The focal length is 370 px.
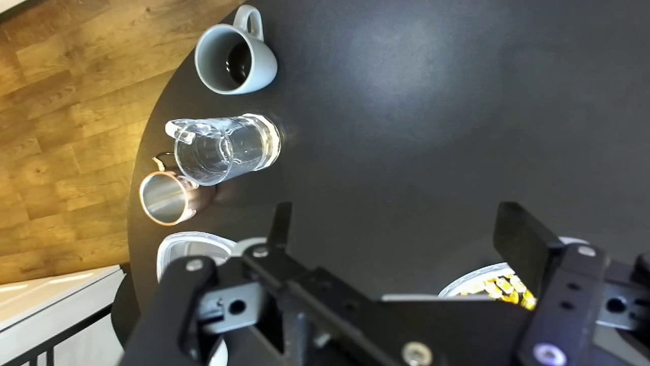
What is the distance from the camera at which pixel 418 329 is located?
0.078 m

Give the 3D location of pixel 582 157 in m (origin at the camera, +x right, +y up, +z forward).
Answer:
(0.348, 0.037, 0.508)

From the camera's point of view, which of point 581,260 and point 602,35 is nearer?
point 581,260

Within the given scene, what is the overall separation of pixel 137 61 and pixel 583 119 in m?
1.617

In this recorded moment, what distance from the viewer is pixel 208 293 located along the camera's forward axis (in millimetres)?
103

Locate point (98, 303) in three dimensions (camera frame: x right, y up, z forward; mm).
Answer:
(-839, -440, 1374)

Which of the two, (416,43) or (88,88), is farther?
(88,88)

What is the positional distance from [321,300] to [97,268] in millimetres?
2145

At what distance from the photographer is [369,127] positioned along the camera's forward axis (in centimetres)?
57.8

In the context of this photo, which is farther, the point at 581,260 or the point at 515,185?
the point at 515,185

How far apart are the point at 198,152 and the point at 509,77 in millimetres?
439

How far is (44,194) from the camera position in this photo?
187.6 centimetres

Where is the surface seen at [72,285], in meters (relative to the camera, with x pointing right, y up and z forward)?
(-0.981, -0.391, 1.442)

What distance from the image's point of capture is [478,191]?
0.554 m

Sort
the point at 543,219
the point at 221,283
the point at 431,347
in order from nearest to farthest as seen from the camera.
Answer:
the point at 431,347, the point at 221,283, the point at 543,219

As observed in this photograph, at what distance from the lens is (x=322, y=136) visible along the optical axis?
0.602 meters

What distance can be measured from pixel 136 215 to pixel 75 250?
1.472 meters

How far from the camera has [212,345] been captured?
112mm

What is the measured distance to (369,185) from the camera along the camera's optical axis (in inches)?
23.52

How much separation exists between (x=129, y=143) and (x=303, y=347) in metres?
1.800

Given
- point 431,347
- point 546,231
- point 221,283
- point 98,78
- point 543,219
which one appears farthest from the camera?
point 98,78

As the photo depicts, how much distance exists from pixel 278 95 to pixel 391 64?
18.7 cm

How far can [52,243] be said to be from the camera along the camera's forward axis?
1923 millimetres
